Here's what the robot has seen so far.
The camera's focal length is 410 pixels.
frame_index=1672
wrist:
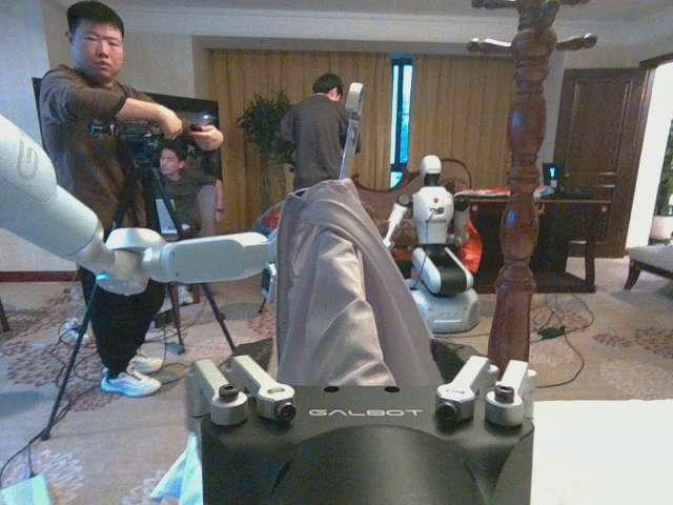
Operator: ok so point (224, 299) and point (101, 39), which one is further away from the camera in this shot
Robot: point (224, 299)
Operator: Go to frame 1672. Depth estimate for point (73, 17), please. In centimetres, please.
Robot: around 140 cm
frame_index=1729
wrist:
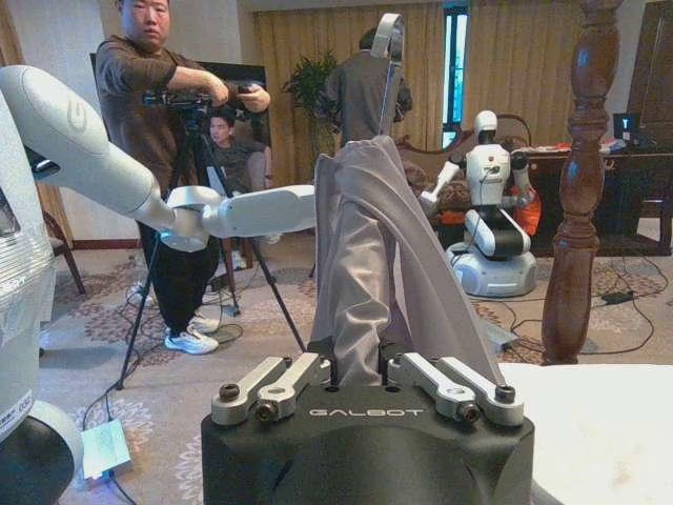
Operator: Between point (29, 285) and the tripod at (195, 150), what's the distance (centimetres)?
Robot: around 153 cm
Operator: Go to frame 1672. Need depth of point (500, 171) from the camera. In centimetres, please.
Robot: around 498 cm
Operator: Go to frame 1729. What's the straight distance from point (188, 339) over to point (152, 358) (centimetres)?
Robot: around 20 cm
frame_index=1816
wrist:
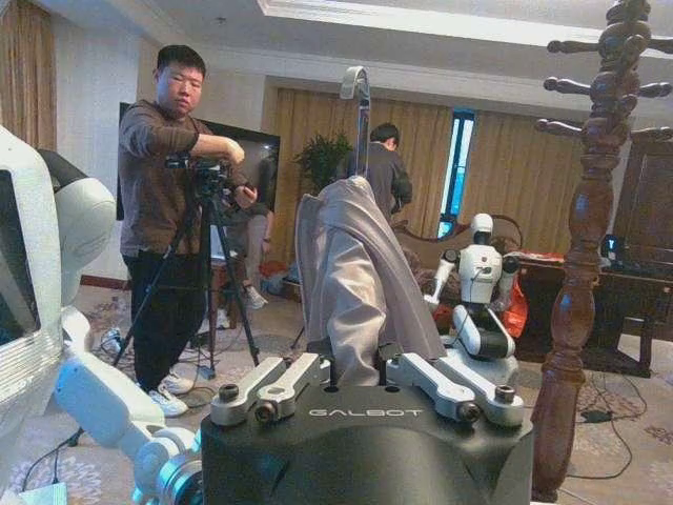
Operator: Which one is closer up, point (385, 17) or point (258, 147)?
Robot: point (385, 17)
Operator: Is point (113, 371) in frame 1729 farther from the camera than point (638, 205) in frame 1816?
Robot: no
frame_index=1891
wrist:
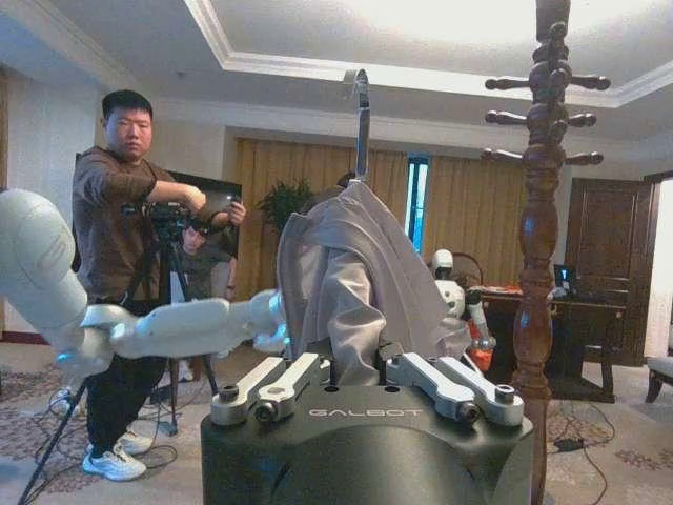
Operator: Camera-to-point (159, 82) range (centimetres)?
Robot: around 390 cm
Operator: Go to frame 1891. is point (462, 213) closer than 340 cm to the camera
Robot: no
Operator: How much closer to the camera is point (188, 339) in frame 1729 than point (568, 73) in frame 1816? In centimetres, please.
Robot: 168 cm
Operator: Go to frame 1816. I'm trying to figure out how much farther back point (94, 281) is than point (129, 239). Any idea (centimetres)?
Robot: around 213 cm
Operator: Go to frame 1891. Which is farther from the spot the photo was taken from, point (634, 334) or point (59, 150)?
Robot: point (634, 334)
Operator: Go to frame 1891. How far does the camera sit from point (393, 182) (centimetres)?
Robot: around 496 cm
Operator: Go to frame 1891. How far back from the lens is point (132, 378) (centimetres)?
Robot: around 182 cm
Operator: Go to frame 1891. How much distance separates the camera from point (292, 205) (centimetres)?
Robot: around 467 cm
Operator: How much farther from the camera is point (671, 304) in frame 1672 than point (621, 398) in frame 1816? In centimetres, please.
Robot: 43 cm
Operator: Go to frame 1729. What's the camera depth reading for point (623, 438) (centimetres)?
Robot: around 62 cm
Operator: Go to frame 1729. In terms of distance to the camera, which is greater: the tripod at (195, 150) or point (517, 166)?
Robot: point (517, 166)
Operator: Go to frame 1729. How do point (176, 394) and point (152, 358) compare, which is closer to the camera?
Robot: point (176, 394)
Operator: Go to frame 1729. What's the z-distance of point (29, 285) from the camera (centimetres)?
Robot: around 37 cm
